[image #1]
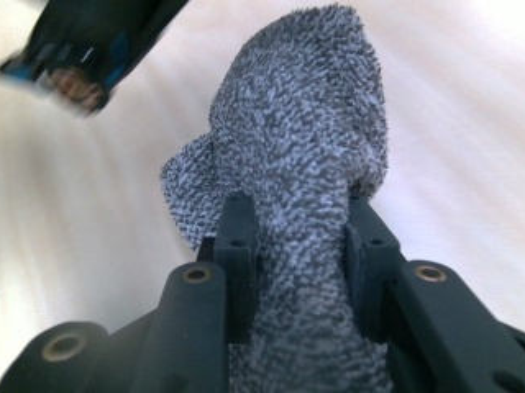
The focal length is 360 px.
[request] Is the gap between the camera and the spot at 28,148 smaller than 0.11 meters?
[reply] no
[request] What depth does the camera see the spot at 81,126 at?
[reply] roughly 0.228 meters
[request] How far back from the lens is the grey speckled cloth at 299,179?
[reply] roughly 0.088 meters
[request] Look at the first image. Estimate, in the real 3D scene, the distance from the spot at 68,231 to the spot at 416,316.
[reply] roughly 0.190 meters
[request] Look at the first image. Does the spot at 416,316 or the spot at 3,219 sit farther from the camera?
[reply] the spot at 3,219
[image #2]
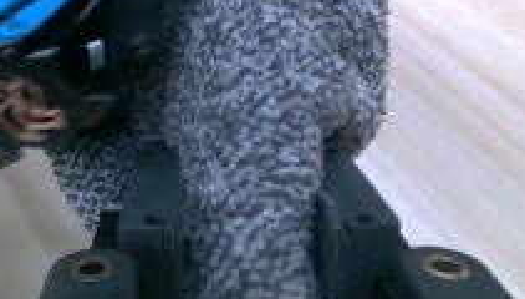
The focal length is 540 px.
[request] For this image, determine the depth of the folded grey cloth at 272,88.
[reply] roughly 0.090 meters
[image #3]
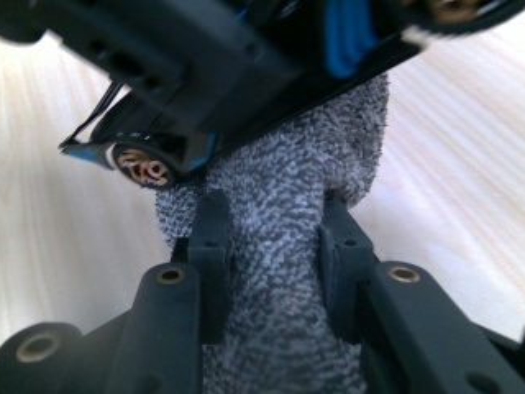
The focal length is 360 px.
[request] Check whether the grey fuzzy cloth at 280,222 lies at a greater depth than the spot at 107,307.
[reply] no
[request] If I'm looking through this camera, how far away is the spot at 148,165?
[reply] roughly 0.097 meters
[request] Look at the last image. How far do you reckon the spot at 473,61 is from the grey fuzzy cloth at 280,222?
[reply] roughly 0.170 meters
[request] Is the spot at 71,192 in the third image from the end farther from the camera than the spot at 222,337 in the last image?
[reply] yes
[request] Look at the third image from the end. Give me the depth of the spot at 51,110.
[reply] roughly 0.241 meters
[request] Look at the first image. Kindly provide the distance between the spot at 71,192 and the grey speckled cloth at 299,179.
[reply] roughly 0.169 meters
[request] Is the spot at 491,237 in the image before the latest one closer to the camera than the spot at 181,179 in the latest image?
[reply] no
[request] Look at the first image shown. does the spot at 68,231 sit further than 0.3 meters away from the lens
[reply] no
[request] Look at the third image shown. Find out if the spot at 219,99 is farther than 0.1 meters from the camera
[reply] no
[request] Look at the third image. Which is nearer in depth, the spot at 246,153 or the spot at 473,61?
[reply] the spot at 246,153
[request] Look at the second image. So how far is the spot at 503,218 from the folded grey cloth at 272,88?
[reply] roughly 0.144 meters
